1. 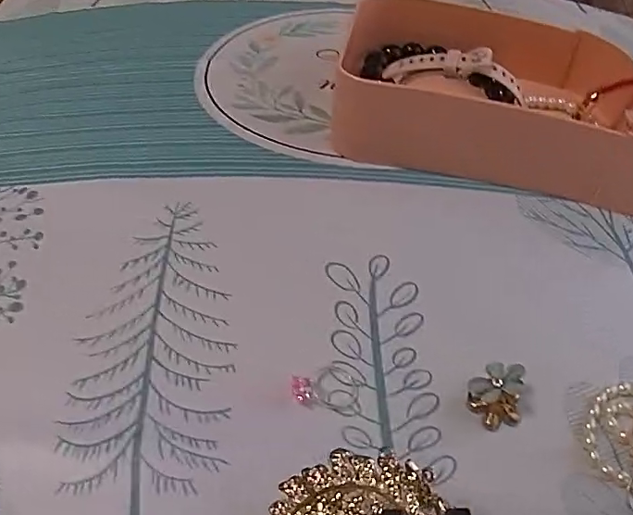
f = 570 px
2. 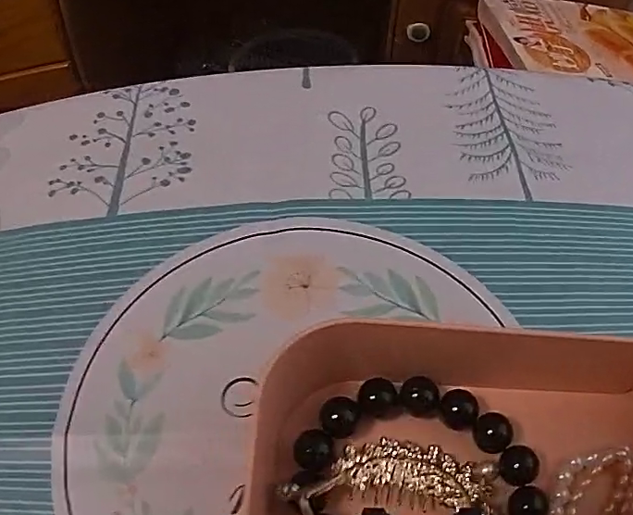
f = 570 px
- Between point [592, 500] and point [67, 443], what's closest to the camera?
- point [592, 500]
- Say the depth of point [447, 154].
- ~29.2 centimetres
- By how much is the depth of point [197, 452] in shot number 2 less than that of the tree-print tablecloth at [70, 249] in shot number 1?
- 3.2 centimetres
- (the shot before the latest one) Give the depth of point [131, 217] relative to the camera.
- ~25.1 centimetres
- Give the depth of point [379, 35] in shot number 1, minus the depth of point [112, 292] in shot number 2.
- 9.5 centimetres
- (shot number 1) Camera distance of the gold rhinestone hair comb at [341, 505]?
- ~13.3 centimetres
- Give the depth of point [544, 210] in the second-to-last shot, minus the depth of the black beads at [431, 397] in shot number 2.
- 6.9 centimetres
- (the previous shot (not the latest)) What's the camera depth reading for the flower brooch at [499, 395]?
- ~19.3 centimetres
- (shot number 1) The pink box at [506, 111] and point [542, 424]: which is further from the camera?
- the pink box at [506, 111]
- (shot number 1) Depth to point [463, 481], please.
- ~17.1 centimetres
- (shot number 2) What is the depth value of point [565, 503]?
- ~17.6 centimetres
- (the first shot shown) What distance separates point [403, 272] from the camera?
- ~23.3 centimetres
